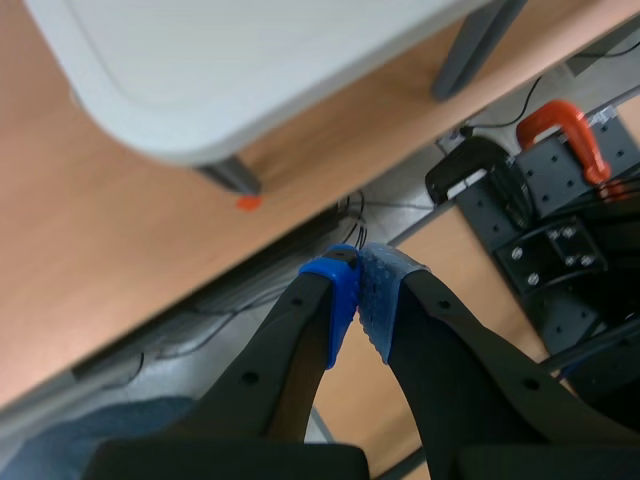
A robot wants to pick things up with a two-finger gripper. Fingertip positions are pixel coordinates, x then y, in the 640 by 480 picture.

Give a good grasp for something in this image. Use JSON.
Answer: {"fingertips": [[558, 146], [594, 128]]}

